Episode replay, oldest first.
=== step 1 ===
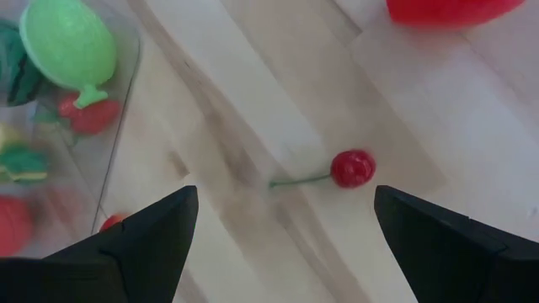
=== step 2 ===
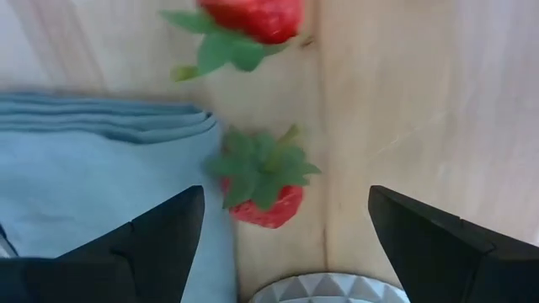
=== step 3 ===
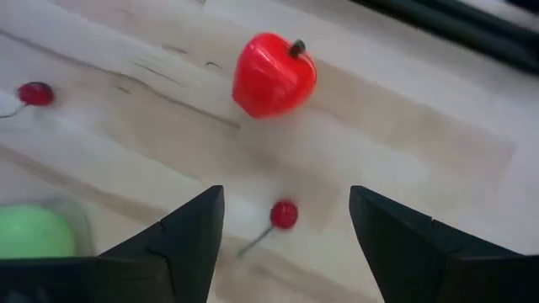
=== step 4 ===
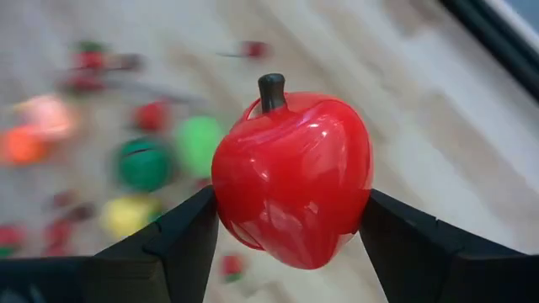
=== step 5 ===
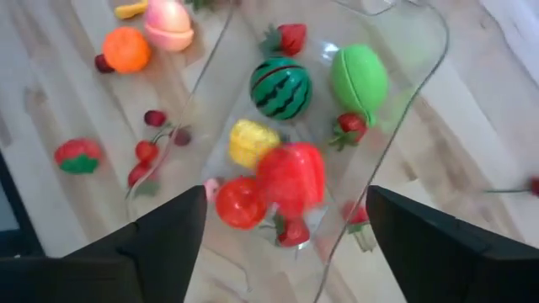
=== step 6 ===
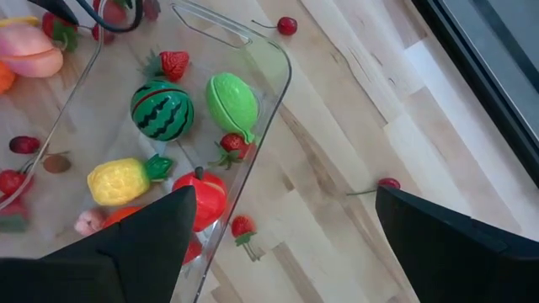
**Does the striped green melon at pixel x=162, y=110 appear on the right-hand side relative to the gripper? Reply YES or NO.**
NO.

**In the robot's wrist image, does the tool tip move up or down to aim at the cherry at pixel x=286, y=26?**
Up.

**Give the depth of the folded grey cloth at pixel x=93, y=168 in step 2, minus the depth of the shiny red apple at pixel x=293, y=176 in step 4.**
0.027 meters.

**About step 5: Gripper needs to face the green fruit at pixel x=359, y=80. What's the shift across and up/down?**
Right by 0.075 meters, up by 0.027 meters.

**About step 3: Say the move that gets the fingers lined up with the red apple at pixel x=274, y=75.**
Left by 0.007 meters, up by 0.039 meters.

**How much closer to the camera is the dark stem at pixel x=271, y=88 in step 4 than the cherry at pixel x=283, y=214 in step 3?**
0.122 meters.

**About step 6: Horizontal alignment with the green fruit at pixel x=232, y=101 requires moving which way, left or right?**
Left.

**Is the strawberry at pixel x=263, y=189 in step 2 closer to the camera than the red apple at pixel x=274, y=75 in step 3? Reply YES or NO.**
YES.

